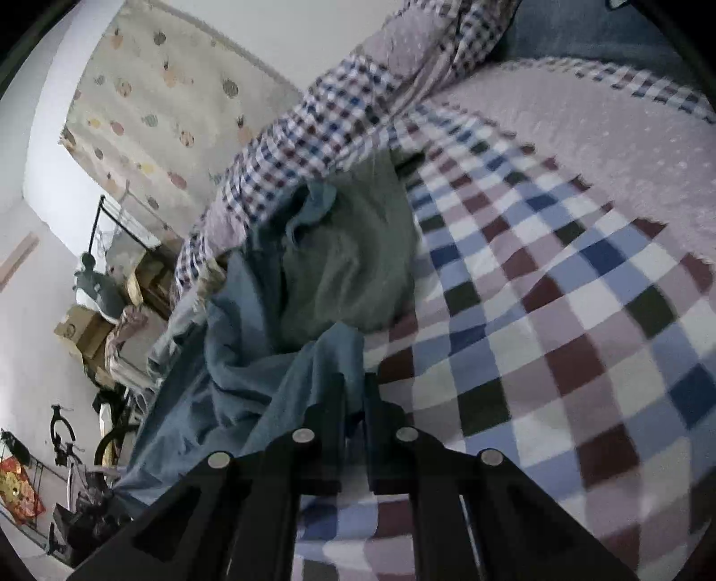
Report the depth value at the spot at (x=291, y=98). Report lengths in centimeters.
Approx. 91.6 cm
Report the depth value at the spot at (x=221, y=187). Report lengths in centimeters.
Approx. 84.3 cm
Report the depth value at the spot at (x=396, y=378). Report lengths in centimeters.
Approx. 16.2 cm
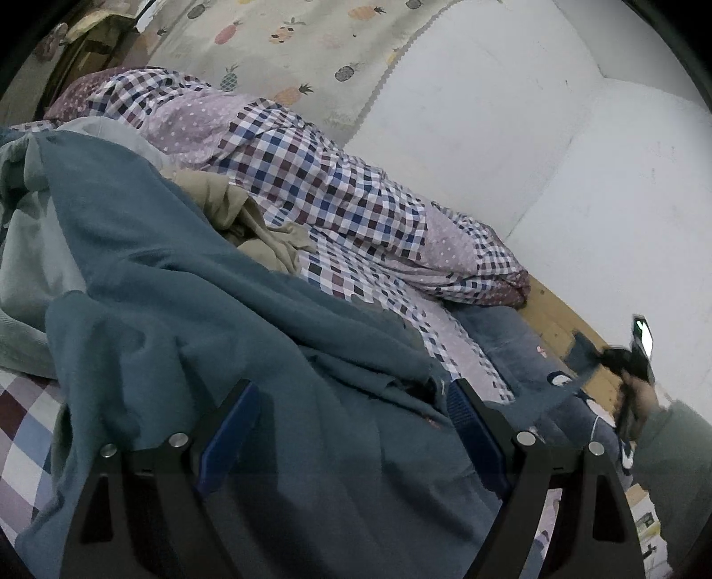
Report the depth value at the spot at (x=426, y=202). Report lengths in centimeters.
Approx. 88.9 cm
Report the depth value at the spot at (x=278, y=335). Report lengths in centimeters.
Approx. 15.2 cm
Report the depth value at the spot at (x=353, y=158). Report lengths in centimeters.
Approx. 83.7 cm
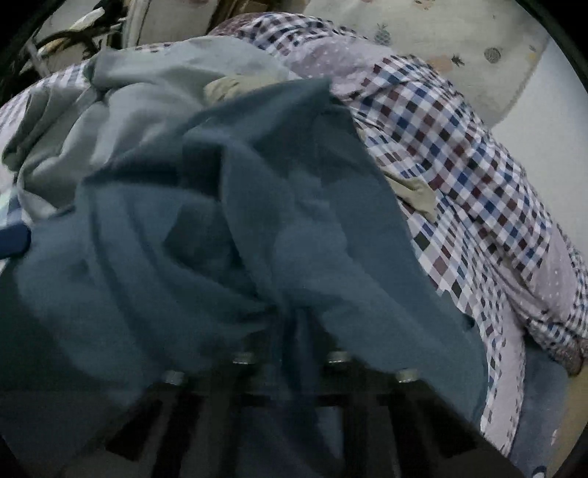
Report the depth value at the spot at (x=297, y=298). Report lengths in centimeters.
Approx. 11.4 cm
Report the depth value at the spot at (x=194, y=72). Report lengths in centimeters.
Approx. 16.7 cm
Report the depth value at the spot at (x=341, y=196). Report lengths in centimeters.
Approx. 17.6 cm
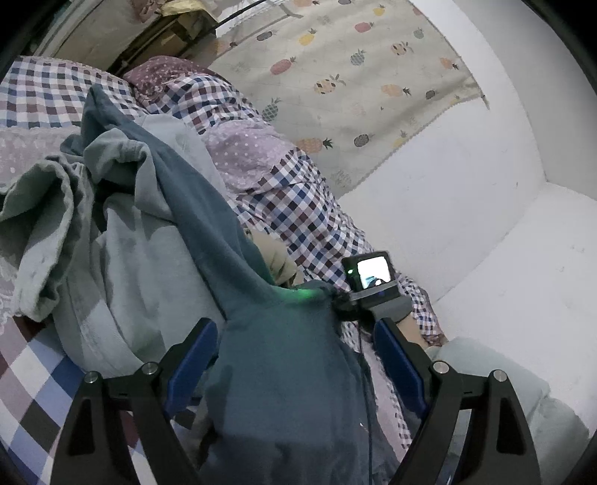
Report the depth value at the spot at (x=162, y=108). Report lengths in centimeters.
Approx. 49.4 cm
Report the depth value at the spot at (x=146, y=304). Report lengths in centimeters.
Approx. 17.2 cm
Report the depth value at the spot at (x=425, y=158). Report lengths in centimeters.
Approx. 110.2 cm
